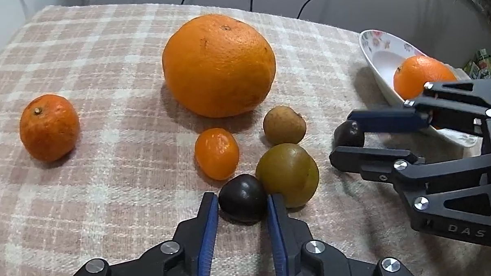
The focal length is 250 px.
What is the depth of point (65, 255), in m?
0.088
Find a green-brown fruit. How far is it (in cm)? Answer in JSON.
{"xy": [287, 174], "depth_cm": 11.9}
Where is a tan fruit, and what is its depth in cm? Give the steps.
Position in the image: (283, 125)
Endpoints: (262, 126), (306, 123)
Size in pixels = sqrt((306 - 262)**2 + (126 - 123)**2) = 44 px
Actual size ~ 2.7 cm
Distance from the camera = focal length * actual size / size in pixels = 250 * 2.7 / 44 = 15.3 cm
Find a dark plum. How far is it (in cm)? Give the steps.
Position in the image: (242, 198)
Endpoints: (231, 179), (256, 222)
Size in pixels = sqrt((256 - 231)**2 + (222 - 179)**2) = 50 px
Actual size ~ 2.5 cm
Distance from the camera = focal length * actual size / size in pixels = 250 * 2.5 / 50 = 12.5 cm
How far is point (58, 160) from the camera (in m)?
0.118
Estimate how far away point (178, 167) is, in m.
0.136
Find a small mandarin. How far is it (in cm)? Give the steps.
Position in the image: (216, 153)
Endpoints: (217, 128), (217, 181)
Size in pixels = 181 - 128 = 53 px
Actual size ~ 2.9 cm
Distance from the camera = focal length * actual size / size in pixels = 250 * 2.9 / 53 = 13.7 cm
